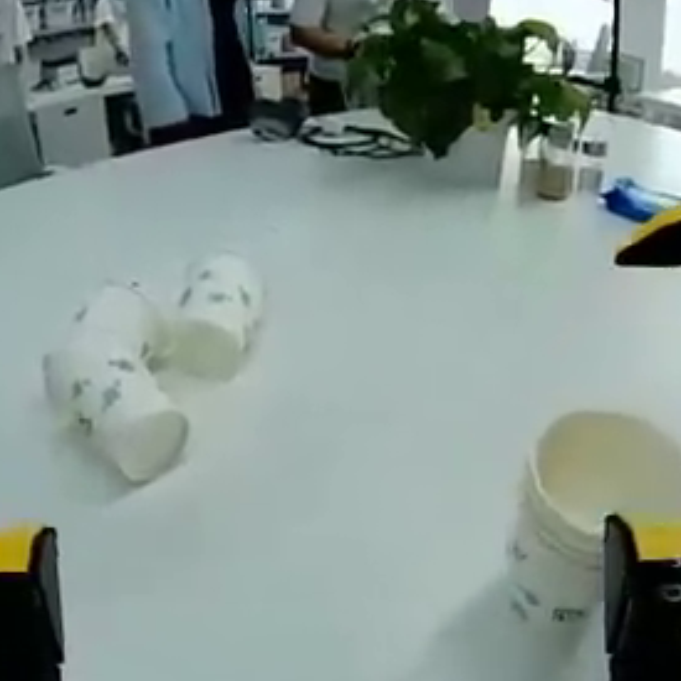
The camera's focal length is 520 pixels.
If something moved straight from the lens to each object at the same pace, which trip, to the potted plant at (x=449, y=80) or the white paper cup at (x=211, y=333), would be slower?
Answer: the potted plant
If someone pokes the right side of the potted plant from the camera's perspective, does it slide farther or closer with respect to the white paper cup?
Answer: closer
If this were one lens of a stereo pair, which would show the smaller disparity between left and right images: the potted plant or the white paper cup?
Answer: the potted plant
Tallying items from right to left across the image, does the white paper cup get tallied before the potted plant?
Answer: no
